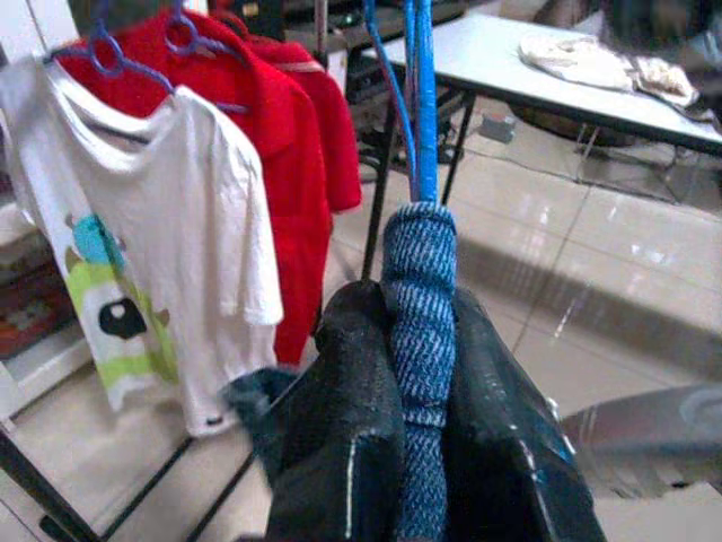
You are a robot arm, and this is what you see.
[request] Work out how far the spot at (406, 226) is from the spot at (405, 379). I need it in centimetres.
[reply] 2.6
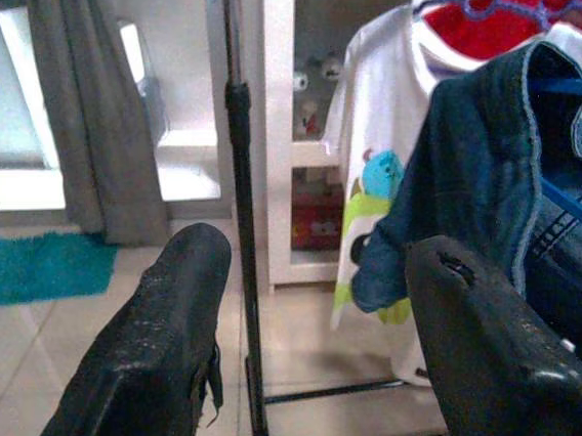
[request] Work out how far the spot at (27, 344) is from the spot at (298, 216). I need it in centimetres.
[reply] 81.4
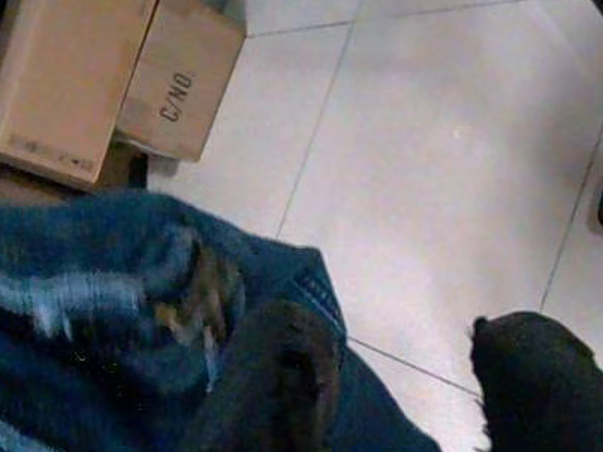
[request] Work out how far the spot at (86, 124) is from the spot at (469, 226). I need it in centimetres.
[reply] 95.3
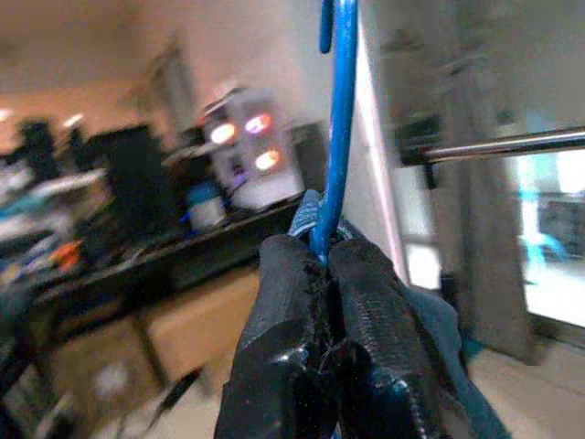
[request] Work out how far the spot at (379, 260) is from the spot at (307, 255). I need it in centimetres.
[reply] 1.6
